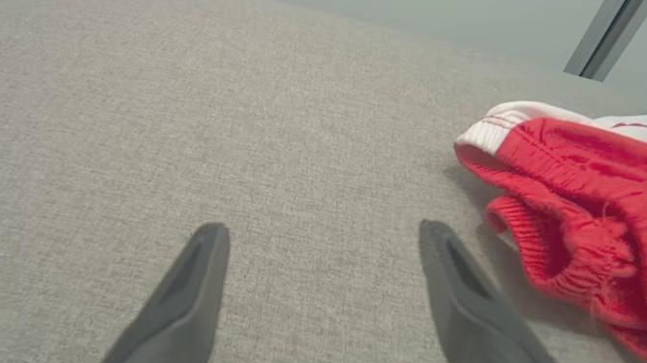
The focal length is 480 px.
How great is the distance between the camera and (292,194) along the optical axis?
21.6cm

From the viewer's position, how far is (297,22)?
381 mm

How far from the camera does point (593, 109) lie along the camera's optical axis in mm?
356

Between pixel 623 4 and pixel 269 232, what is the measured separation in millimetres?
676

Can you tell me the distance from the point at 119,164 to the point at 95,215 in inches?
1.21

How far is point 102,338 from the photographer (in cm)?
15.4

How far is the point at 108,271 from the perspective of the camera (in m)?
0.17

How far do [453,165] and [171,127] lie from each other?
0.14m

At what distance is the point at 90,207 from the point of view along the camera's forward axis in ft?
0.63

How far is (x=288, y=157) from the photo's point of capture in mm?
235

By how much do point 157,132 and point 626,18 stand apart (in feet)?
2.24

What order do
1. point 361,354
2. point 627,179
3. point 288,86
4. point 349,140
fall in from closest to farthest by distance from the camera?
point 361,354 < point 627,179 < point 349,140 < point 288,86

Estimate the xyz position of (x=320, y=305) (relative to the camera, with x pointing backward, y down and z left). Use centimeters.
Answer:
(-17.6, 4.5, 0.2)

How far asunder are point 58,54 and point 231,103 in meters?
0.10

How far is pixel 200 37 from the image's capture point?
0.32m

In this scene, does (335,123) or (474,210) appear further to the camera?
(335,123)

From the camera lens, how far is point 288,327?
0.17 m

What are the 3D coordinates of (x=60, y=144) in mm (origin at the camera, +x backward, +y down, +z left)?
(-215, -17, 117)

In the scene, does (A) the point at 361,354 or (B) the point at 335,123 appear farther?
(B) the point at 335,123

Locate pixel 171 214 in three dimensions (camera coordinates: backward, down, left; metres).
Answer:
(-0.195, 0.013, 0.062)

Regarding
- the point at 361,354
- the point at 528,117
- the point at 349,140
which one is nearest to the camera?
the point at 361,354

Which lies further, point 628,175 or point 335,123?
point 335,123

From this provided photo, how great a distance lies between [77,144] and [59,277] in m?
0.07
